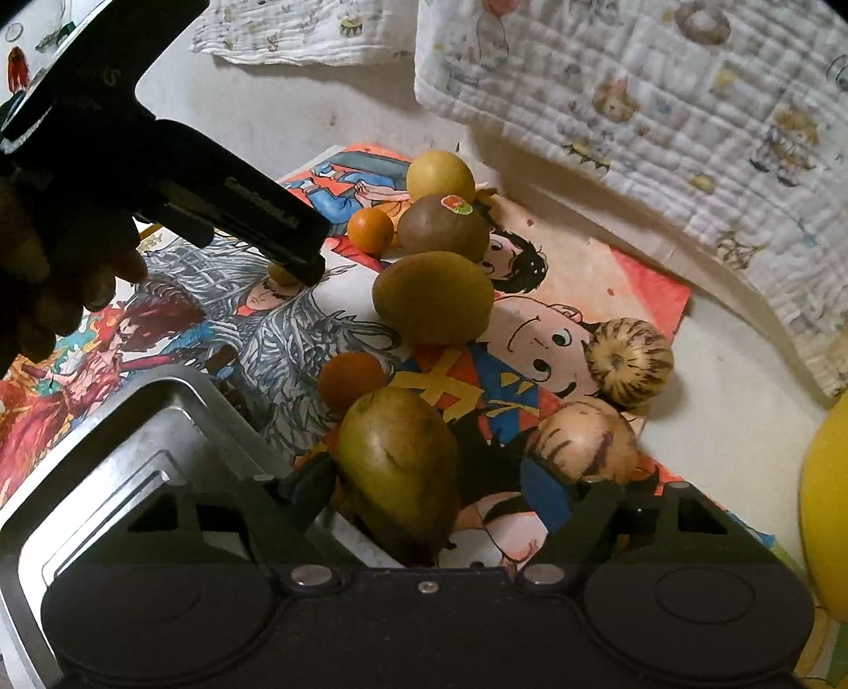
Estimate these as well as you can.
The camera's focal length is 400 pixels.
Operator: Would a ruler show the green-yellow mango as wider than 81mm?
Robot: no
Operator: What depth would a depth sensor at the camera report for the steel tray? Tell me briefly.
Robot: That's 177mm.
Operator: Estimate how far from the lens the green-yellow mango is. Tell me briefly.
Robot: Maybe 143mm.
